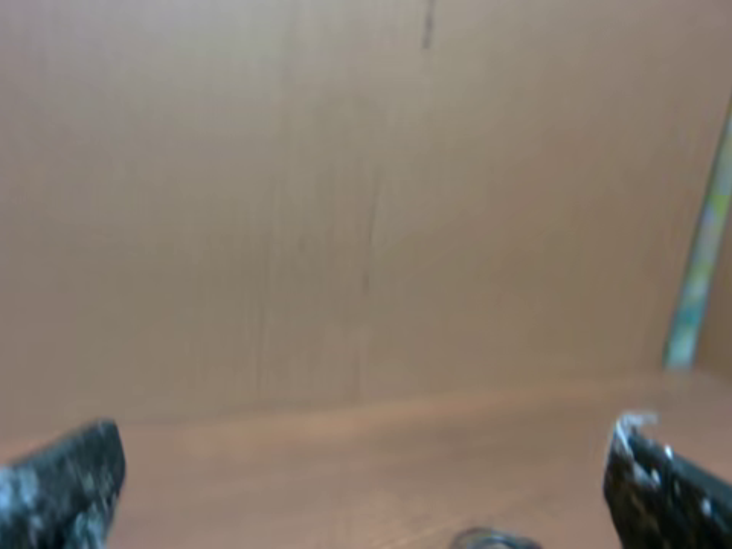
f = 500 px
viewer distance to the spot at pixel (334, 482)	53.7cm
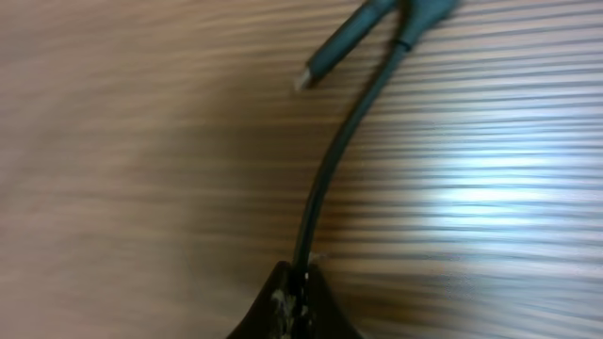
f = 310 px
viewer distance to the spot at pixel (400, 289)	9.5cm
